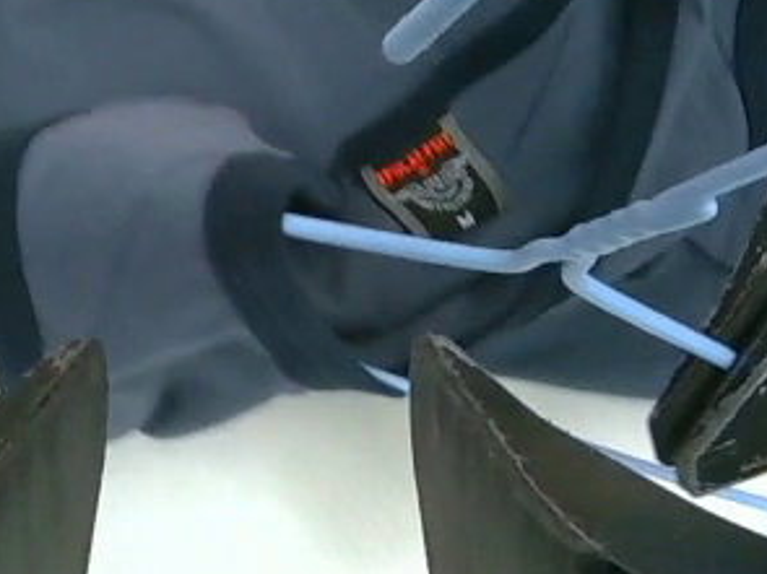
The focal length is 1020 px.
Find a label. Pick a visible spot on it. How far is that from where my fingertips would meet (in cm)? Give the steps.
Where the fingertips would meet: pixel (256, 363), depth ≈ 14.9 cm
Label: pixel (440, 190), depth ≈ 35.1 cm
Ahead = object depth - fingertip depth = 35.1 - 14.9 = 20.2 cm
Right of the fingertips ≈ 6.5 cm
Down from the fingertips ≈ -3.4 cm
Straight-line distance = √(ahead² + right² + down²) = √(20.2² + 6.5² + (-3.4)²) = 21.5 cm
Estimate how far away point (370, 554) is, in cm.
33.3
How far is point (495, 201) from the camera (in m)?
0.351
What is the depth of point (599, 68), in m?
0.354
